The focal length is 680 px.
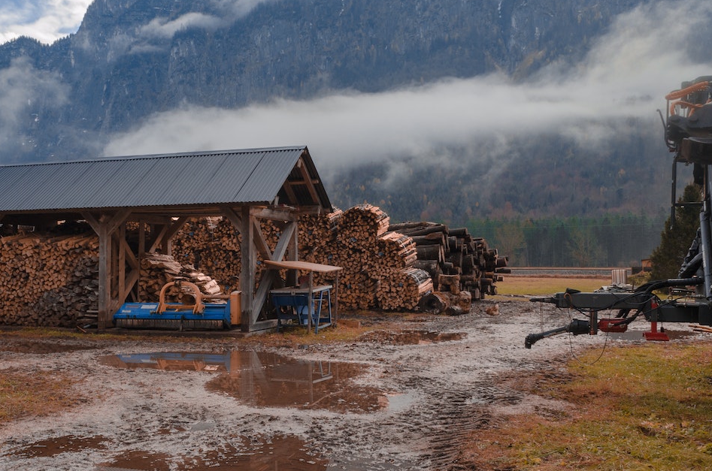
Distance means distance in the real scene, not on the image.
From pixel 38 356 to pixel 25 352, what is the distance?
0.75 meters

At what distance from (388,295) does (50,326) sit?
33.3 ft

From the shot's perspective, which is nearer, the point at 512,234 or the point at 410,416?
the point at 410,416

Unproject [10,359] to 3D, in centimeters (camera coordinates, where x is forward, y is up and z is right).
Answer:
(1178, -223, -622)

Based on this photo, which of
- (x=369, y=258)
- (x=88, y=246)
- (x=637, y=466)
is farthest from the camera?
(x=369, y=258)

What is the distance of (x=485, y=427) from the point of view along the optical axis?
23.4 feet

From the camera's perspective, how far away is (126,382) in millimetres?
9709

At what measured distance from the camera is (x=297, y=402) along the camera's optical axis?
28.0 feet

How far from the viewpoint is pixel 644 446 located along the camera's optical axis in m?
6.13

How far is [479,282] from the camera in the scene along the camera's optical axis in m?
28.5

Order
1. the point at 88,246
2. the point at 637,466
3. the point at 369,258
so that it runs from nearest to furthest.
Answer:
the point at 637,466 → the point at 88,246 → the point at 369,258

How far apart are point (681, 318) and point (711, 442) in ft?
6.82

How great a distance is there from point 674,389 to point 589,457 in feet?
12.4

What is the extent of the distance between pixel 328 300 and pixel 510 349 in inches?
218

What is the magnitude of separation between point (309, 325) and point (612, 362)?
700 centimetres

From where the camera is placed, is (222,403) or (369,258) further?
(369,258)

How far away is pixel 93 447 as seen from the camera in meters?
6.34

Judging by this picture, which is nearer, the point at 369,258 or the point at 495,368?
the point at 495,368

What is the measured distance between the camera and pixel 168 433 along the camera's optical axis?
6.92 meters

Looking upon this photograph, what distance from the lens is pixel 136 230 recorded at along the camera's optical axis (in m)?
19.7

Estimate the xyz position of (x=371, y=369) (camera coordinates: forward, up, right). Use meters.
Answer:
(11.17, -2.21, 0.25)

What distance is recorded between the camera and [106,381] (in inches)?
384

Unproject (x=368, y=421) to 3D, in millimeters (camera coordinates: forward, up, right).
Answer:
(7501, -2072, 139)
